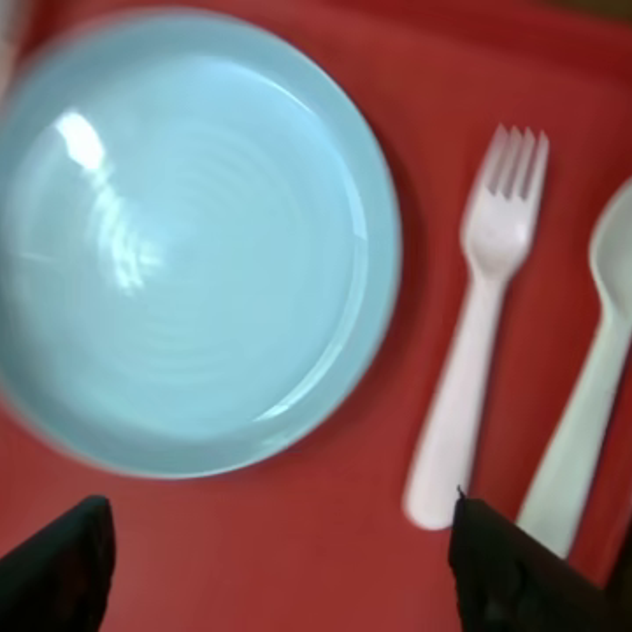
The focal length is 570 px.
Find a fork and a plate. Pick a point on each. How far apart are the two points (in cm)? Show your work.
Fork: at (481, 334), depth ≈ 22.7 cm
Plate: at (181, 246), depth ≈ 24.9 cm
Difference across the image ≈ 12.9 cm
Depth difference = 24.9 - 22.7 = 2.2 cm
Distance = √(difference across the image² + depth difference²) = √(12.9² + 2.2²) = 13.1 cm
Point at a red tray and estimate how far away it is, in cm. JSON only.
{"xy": [253, 545], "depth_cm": 24.7}
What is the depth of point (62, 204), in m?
0.255
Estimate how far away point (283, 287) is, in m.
0.242
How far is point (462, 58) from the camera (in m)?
0.233
